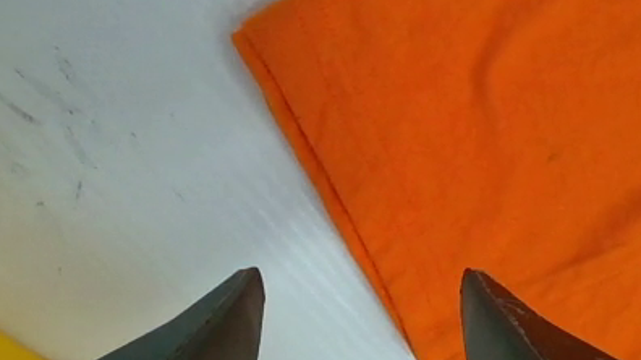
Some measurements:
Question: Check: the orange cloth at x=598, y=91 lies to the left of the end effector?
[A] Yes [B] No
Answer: [B]

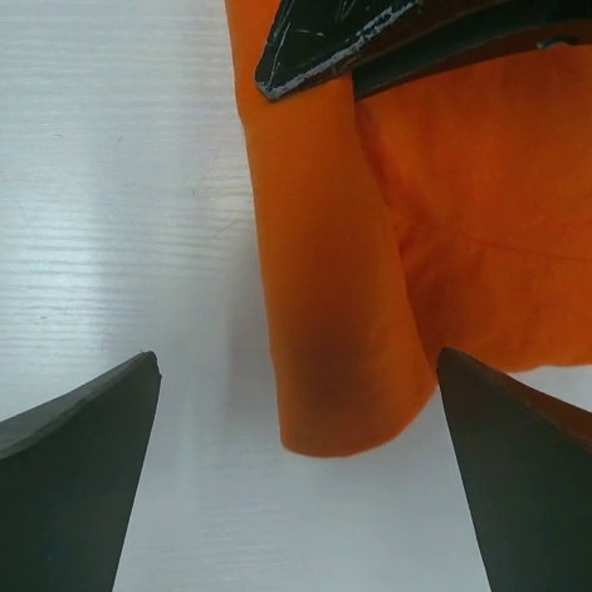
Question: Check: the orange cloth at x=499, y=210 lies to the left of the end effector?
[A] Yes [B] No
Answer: [B]

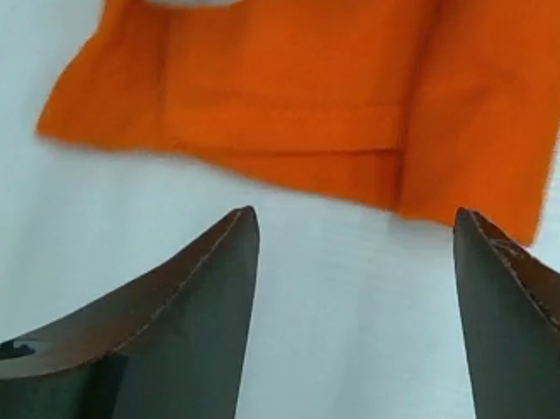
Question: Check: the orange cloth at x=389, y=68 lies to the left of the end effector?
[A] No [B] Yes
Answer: [A]

